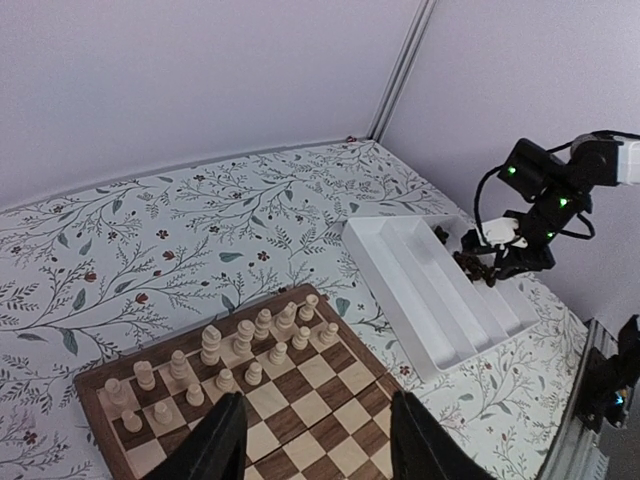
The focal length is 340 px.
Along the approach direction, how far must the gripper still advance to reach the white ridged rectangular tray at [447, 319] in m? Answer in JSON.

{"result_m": 0.29}

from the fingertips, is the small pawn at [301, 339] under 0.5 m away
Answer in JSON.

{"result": true}

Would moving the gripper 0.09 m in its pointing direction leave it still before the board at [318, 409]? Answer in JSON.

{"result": true}

